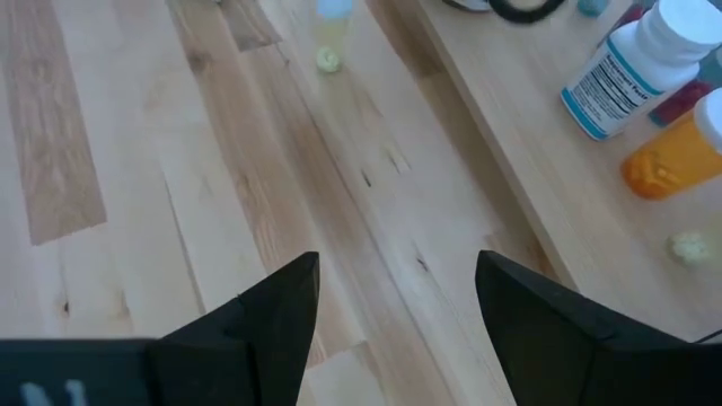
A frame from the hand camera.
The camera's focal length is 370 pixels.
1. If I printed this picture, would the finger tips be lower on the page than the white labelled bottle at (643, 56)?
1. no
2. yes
2. yes
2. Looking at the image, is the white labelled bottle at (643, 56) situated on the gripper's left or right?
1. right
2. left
1. right
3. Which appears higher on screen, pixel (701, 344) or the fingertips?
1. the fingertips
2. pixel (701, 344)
1. the fingertips
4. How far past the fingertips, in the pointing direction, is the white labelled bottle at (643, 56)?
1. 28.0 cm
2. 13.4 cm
2. 13.4 cm
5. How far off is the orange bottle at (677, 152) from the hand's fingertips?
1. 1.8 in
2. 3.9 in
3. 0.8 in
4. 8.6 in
4. 8.6 in
